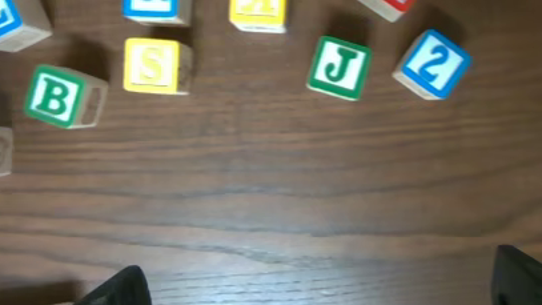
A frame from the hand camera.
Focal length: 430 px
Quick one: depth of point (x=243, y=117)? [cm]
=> 27.7
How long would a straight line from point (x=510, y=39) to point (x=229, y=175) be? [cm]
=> 19.8
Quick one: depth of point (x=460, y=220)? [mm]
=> 271
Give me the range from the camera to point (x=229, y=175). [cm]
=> 28.2
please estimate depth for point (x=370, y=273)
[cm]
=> 28.1
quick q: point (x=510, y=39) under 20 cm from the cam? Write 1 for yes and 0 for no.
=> 0
